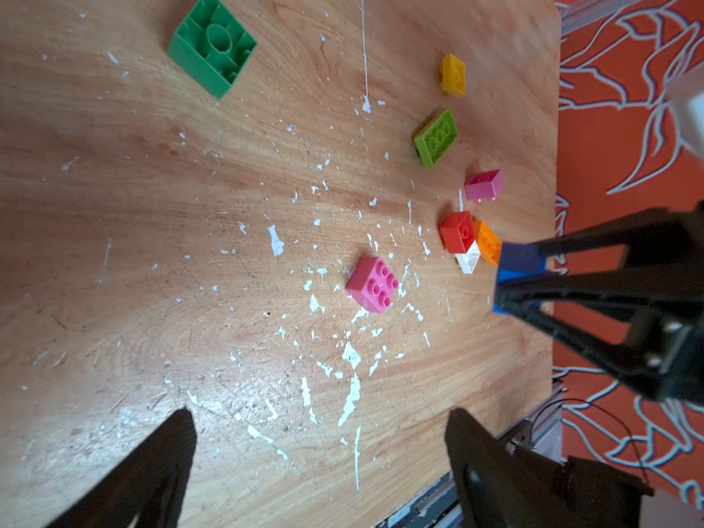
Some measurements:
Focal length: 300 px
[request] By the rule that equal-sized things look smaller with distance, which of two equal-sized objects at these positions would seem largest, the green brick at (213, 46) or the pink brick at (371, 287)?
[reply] the green brick
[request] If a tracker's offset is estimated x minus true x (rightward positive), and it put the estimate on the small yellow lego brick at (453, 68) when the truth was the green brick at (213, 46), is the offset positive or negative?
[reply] positive
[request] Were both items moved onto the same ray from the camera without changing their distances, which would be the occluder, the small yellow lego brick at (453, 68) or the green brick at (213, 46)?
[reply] the green brick
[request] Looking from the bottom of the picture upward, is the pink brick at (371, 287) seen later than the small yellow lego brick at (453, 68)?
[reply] no
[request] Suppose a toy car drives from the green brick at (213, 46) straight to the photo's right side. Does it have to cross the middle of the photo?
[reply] yes
